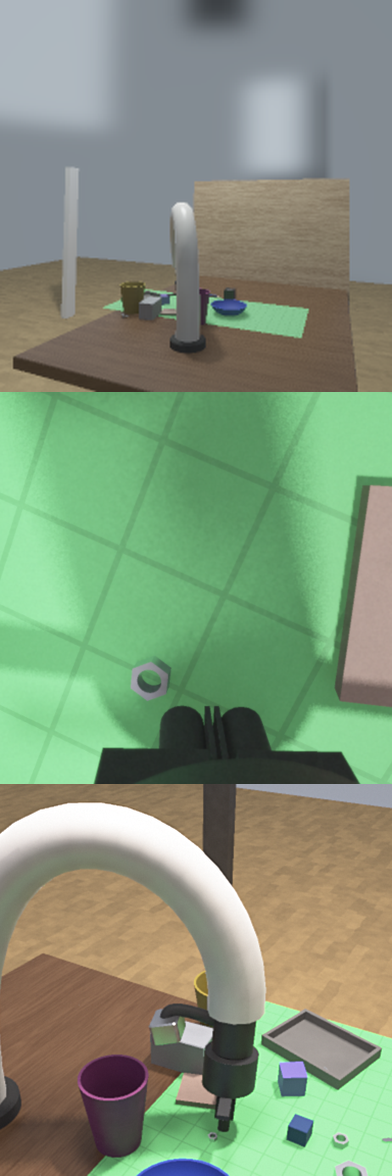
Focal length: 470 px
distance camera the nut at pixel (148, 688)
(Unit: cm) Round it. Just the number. 13
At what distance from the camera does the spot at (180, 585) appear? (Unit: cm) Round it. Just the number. 12
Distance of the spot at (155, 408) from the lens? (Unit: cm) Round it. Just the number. 11
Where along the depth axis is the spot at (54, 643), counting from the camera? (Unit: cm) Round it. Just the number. 13
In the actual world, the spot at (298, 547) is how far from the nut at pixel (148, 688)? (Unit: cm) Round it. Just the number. 5
